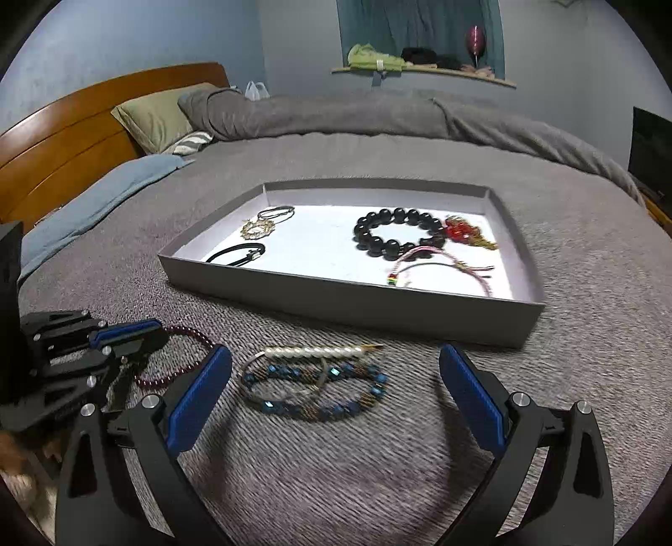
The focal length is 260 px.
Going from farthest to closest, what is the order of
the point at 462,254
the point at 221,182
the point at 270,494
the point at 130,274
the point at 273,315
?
1. the point at 221,182
2. the point at 130,274
3. the point at 462,254
4. the point at 273,315
5. the point at 270,494

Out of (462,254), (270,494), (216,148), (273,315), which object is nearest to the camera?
(270,494)

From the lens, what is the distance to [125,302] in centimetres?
18.6

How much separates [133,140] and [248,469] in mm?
1365

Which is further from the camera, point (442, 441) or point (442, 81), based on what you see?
point (442, 81)

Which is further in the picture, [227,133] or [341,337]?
[227,133]

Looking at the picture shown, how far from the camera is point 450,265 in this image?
19.0cm

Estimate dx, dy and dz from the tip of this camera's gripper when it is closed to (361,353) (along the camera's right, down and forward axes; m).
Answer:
(0.015, 0.004, 0.004)

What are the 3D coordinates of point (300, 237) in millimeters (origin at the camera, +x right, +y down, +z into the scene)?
(-32, -39, 259)

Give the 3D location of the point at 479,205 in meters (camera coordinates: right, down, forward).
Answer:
(0.164, -0.079, 0.249)

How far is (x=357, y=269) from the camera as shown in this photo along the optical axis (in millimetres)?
203

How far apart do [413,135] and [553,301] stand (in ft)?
2.182

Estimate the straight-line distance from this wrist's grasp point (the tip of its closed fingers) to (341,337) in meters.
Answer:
0.020

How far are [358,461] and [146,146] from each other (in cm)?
129.6

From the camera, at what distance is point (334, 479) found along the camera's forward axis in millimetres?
90

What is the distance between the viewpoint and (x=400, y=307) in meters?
0.130

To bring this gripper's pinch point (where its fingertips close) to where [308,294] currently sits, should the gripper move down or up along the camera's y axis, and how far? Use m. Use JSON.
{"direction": "up", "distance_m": 0.026}

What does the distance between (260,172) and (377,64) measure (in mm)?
1952

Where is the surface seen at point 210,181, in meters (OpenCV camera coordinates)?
(-0.265, -0.205, 0.492)

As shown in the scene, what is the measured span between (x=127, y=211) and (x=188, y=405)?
62.7 cm

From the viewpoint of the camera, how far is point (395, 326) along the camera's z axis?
0.460 ft

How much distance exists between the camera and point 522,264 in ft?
0.474

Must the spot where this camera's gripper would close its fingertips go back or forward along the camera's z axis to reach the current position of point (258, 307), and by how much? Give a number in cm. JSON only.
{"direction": "forward", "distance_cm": 4.6}

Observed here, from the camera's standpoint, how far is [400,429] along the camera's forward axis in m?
0.101

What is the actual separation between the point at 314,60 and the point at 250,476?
2585 millimetres

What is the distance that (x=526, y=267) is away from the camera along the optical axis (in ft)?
0.449

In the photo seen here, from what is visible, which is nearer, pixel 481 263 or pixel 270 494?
pixel 270 494
